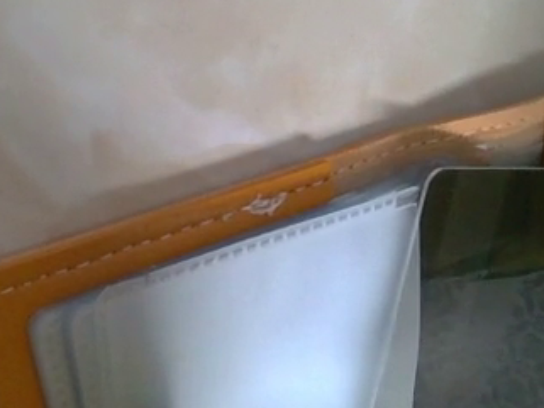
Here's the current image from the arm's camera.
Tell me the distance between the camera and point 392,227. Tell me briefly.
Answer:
About 10.8 centimetres from the camera.
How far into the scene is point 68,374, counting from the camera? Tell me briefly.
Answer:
8.4 centimetres or so.
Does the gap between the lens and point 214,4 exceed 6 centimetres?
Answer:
Yep.
